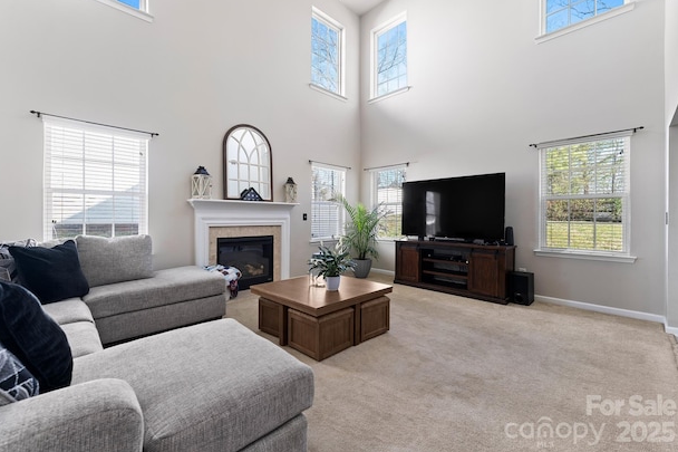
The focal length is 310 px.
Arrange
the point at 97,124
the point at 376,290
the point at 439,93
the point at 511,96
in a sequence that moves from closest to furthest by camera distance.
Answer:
the point at 376,290, the point at 97,124, the point at 511,96, the point at 439,93

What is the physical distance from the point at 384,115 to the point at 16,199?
5171 millimetres

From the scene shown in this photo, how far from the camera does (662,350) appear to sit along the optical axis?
2.50 m

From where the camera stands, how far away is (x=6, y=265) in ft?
7.47

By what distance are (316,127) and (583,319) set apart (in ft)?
15.2

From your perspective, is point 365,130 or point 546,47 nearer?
point 546,47

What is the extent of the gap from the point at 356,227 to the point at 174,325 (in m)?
3.38

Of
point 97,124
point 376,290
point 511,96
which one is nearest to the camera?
point 376,290

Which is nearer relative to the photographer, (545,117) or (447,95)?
(545,117)

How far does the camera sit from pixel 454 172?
4780 millimetres

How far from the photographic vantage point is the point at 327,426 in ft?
5.43

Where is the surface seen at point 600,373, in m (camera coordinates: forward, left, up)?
(2.16, -1.86, -1.05)

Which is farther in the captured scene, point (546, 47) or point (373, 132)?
point (373, 132)

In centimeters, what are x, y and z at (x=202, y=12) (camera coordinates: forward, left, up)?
(411, 182, 285)

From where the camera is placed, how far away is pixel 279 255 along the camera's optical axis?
4.88 meters

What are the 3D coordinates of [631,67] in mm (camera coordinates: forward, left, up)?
(3334, -3262, 1764)

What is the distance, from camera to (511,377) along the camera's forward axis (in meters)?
2.11

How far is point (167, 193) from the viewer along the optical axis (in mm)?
3854

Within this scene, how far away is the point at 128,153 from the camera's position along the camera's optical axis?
363 cm

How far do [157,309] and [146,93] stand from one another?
259 cm

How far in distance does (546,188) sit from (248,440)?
14.3 feet

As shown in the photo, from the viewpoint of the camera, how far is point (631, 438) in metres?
1.55

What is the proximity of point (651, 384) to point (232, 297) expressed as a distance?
4.03 m
